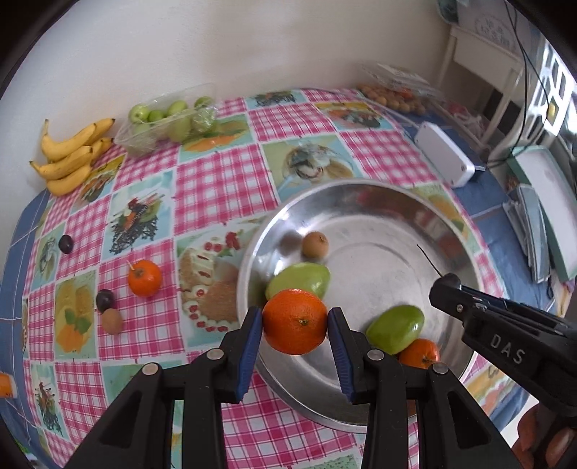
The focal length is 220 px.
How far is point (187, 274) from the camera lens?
0.670 ft

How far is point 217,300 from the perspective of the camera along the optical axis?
19.4 cm

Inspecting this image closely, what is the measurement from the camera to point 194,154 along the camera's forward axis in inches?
11.09

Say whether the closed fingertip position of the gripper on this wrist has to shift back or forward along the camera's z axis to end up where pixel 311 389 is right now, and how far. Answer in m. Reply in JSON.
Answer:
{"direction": "forward", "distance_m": 0.020}

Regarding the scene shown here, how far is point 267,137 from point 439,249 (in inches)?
10.79

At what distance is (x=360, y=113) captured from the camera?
337 mm

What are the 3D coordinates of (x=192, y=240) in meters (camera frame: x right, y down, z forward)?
(-0.106, -0.015, 0.220)

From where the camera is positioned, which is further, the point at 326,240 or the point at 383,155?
the point at 383,155

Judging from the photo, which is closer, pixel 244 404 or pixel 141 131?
pixel 244 404

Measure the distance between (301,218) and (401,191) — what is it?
0.11m

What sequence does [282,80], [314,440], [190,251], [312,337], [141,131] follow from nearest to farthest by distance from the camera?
1. [312,337]
2. [314,440]
3. [190,251]
4. [141,131]
5. [282,80]

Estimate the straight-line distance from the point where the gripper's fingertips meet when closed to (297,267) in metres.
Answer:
0.05

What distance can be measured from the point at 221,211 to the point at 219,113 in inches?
9.88

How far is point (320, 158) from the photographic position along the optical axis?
276 mm

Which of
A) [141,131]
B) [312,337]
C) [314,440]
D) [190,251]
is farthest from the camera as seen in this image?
[141,131]

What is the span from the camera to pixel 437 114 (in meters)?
0.38

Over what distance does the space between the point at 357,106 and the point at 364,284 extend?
0.37m

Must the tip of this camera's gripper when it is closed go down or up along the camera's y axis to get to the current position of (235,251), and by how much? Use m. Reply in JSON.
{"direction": "up", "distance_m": 0.038}

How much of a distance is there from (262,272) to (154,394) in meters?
0.14

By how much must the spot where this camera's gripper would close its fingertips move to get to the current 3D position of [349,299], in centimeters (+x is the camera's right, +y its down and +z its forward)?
(5.3, 0.6, 6.4)

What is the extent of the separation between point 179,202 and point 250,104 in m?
0.26

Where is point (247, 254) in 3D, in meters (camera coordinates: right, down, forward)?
(-0.037, 0.000, 0.178)

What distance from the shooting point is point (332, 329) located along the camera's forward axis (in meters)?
0.10

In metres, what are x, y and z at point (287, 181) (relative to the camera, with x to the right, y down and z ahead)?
(-0.006, -0.088, 0.257)

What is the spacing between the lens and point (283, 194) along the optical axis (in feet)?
0.81

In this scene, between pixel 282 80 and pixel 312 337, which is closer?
pixel 312 337

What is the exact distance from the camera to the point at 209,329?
0.18 metres
